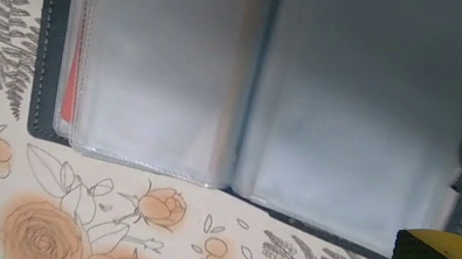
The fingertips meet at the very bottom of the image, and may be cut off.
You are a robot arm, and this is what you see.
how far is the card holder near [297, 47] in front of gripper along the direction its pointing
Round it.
approx. 7 centimetres
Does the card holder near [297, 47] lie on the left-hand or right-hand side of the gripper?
right
